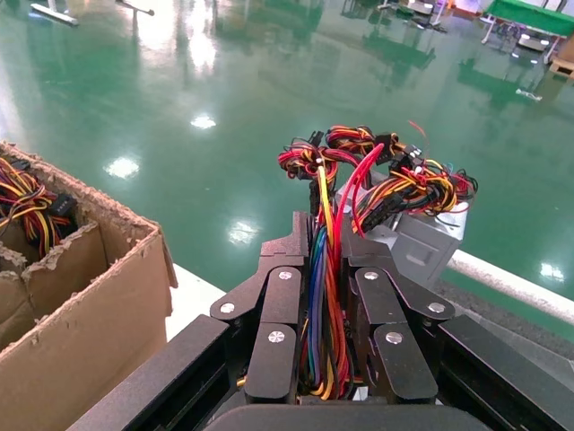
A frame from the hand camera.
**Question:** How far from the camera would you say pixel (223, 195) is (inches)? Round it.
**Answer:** 76

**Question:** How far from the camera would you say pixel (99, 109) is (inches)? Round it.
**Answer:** 93

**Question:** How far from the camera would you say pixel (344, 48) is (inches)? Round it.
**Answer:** 159

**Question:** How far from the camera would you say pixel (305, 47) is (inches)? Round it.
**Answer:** 151

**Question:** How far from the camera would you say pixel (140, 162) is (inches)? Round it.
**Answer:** 81

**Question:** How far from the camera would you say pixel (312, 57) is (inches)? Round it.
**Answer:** 144

